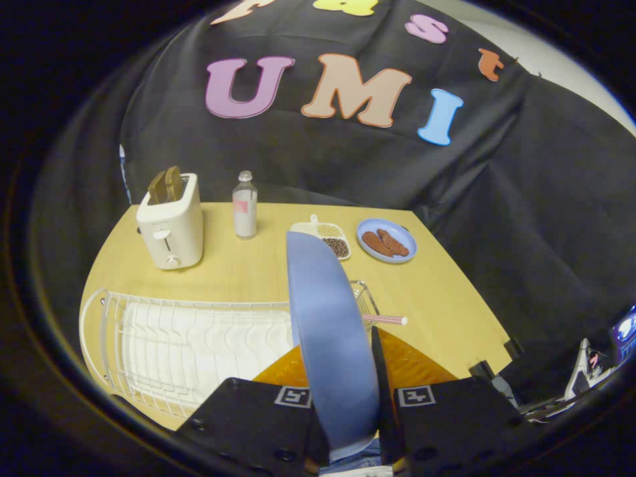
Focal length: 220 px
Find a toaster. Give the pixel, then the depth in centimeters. (x=171, y=222), 35 centimeters
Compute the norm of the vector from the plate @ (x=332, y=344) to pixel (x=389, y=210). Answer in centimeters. About 88 centimeters.
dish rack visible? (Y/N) Y
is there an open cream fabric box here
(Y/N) N
